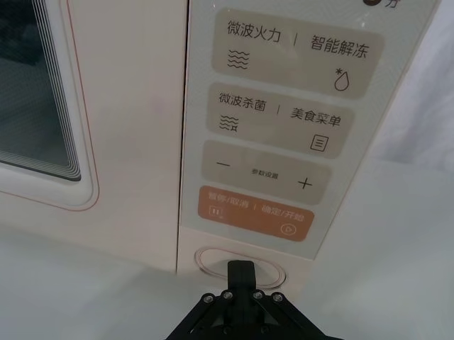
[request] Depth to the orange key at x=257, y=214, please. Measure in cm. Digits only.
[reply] 14.4
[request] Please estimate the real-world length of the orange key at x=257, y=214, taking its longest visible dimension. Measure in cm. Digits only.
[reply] 5.8
